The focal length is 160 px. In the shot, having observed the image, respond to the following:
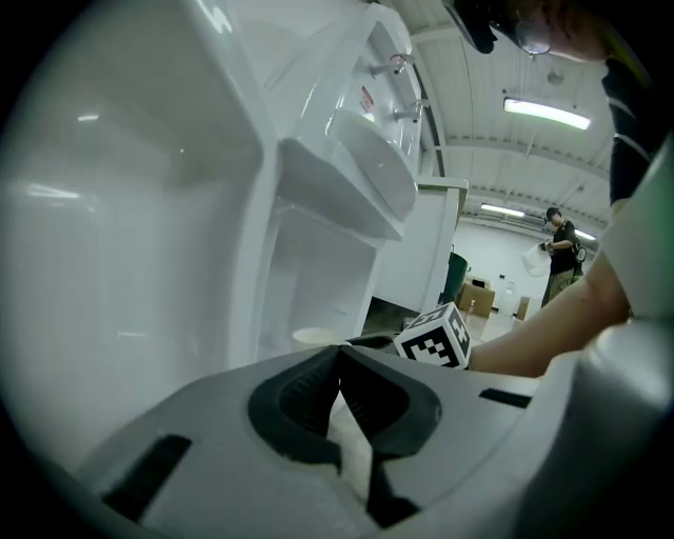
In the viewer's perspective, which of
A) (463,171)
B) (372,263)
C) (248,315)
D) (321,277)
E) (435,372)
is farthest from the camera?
(463,171)

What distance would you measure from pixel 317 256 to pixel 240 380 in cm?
31.7

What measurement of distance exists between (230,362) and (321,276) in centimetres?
29.3

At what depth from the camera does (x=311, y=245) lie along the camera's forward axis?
36.1cm

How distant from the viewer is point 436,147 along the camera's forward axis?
2.184 m

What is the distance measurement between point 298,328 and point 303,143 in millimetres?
405

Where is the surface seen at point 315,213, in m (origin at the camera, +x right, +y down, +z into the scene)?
(-0.023, -0.059, 0.163)

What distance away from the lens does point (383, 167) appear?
14.1 cm

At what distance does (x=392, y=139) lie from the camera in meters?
0.122

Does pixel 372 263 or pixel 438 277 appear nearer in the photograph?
pixel 372 263

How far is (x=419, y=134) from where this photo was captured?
29.7 centimetres

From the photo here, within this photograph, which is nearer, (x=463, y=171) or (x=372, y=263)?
(x=372, y=263)

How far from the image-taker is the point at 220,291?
0.078m

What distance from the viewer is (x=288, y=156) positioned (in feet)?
0.306

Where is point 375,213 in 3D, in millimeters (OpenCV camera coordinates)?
(48, -70, 189)

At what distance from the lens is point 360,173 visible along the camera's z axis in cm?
13.5

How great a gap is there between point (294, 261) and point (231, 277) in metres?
0.286
